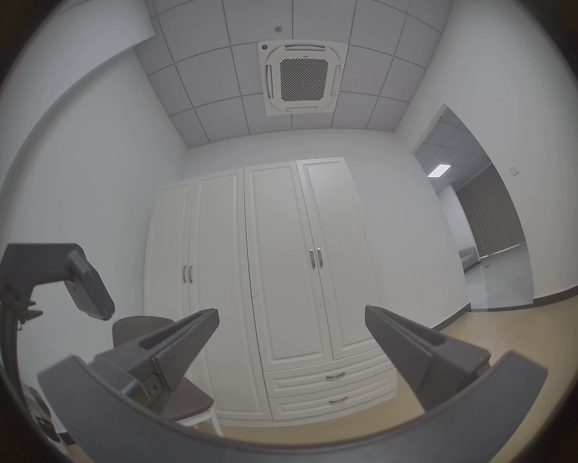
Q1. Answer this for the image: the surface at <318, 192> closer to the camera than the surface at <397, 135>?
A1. Yes.

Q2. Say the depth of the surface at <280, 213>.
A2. ~101.3 cm.

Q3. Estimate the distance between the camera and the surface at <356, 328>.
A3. ~78.4 cm.

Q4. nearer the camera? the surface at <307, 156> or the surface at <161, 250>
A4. The surface at <161, 250>.

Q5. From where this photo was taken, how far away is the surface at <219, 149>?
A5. ~196.3 cm.

